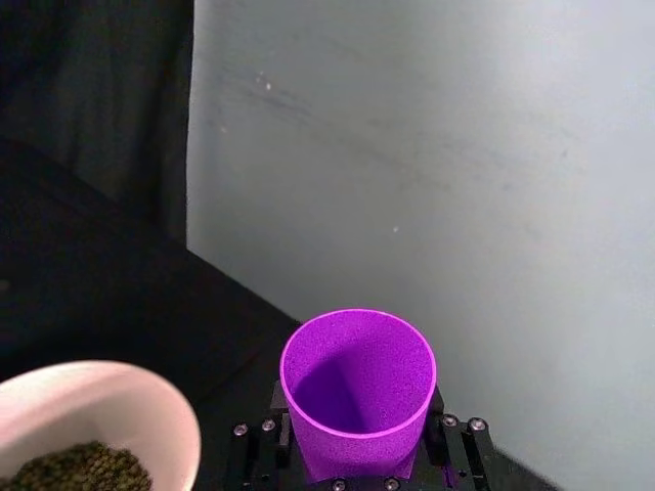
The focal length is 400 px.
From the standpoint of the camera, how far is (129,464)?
273 millimetres

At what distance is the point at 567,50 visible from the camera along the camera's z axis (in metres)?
0.515

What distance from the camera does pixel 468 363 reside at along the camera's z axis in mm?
715

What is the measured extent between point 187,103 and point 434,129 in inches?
17.82

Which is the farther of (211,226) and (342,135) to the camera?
(211,226)

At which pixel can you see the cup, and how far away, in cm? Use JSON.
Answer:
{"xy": [359, 389], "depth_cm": 16.5}

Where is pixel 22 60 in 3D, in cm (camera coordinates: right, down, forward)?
(-49.1, -29.9, 64.5)

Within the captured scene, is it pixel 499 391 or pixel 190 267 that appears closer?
pixel 190 267

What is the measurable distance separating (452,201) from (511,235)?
10.2 centimetres

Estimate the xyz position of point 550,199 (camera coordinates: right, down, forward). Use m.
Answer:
(0.320, -0.066, 0.574)

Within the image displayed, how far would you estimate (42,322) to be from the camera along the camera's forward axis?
0.378m

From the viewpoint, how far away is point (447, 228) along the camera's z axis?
0.658 metres

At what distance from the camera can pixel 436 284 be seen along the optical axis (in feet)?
2.288

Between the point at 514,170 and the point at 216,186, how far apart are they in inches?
23.47

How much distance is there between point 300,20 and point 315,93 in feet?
0.397

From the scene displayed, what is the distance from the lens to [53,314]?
0.389 metres

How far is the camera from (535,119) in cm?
55.4

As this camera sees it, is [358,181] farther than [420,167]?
Yes
